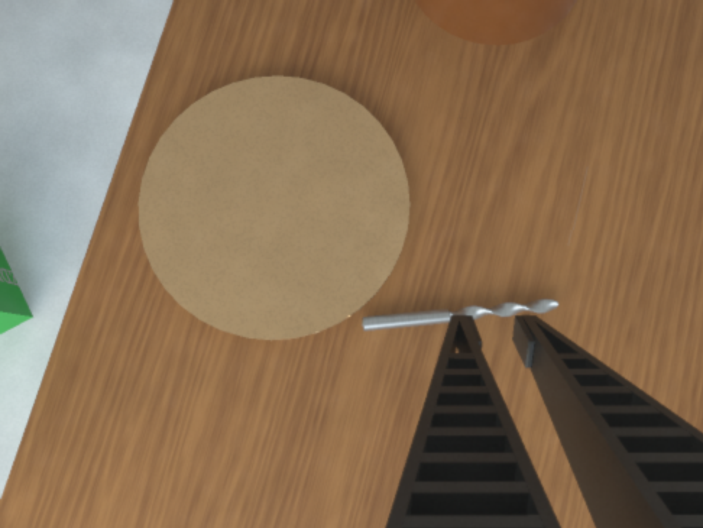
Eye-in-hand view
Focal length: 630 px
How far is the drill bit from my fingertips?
About 53 millimeters.

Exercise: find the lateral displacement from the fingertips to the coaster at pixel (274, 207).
Left by 63 millimeters.

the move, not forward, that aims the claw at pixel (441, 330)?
Left by 5 millimeters, down by 27 millimeters.

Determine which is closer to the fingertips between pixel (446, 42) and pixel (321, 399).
Pixel (321, 399).

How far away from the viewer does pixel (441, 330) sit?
About 217 millimeters.

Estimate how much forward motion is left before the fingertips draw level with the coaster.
About 70 millimeters.

